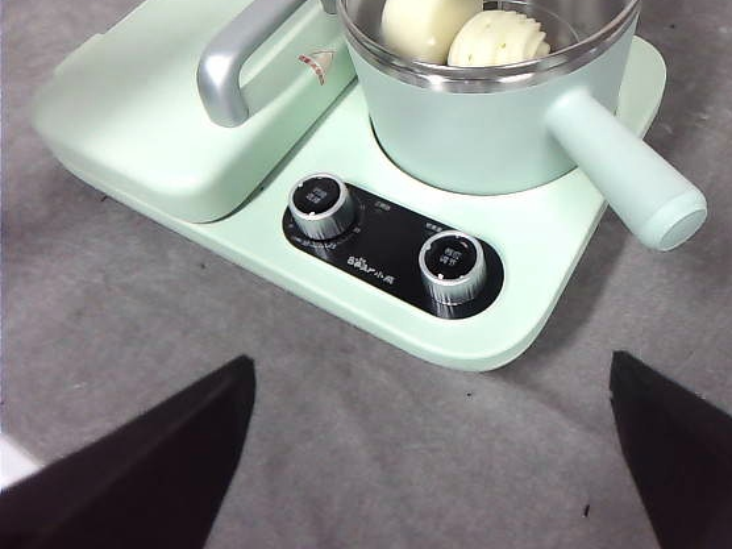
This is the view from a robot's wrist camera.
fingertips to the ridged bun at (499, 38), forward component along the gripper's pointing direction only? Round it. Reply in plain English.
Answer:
About 0.22 meters, forward only.
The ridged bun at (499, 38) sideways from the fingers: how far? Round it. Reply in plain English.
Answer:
Probably 0.03 meters to the right.
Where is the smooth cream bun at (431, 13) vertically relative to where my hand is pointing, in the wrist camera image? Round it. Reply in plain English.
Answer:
You need 0.07 meters up.
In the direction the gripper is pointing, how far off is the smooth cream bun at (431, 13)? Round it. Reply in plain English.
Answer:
About 0.24 meters.
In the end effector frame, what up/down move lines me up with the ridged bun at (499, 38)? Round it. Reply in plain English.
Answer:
It's 0.05 meters up.
